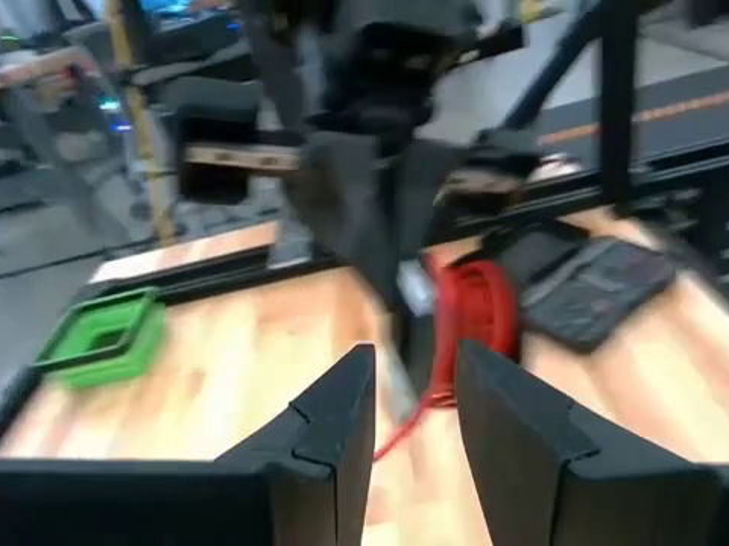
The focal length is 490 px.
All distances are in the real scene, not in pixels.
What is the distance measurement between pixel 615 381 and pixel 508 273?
17.6cm

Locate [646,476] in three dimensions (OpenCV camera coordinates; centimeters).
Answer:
(2.6, 1.9, 4.4)

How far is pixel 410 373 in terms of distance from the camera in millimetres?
182

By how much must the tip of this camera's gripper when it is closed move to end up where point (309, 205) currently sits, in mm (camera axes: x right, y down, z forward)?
(-39, -53, 131)

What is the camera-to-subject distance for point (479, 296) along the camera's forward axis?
180 millimetres

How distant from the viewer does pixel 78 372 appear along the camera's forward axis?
0.548 m

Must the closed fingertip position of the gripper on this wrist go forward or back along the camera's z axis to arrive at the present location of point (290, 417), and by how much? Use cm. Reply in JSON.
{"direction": "back", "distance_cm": 4.1}

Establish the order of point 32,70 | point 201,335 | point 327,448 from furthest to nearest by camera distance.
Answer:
1. point 32,70
2. point 201,335
3. point 327,448

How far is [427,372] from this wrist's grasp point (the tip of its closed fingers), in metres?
0.067

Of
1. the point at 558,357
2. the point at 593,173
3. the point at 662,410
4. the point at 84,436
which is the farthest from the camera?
the point at 593,173

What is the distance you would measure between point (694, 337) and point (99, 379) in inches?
23.81

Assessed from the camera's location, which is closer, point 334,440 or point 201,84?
point 334,440

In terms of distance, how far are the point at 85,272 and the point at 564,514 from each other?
9.519 ft

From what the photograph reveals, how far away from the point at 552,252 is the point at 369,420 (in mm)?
518

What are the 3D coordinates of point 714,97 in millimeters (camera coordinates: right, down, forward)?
(1797, -900, 2465)

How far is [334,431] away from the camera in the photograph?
0.210 feet

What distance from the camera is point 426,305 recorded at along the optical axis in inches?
7.19

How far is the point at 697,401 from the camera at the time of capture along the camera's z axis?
361mm

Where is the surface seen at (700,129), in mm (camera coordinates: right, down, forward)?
(1539, -656, 2200)

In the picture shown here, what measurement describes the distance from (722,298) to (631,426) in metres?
0.179

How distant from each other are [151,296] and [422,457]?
0.404 meters

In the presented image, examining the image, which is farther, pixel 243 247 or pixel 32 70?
pixel 32 70

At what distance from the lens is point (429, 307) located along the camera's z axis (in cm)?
18.1

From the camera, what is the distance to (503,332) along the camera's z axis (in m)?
0.169

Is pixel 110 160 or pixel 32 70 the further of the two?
pixel 110 160

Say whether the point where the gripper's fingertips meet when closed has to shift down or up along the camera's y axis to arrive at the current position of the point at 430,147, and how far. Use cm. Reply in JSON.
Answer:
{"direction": "up", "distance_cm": 7.9}

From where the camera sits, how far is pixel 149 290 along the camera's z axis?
62.0 cm
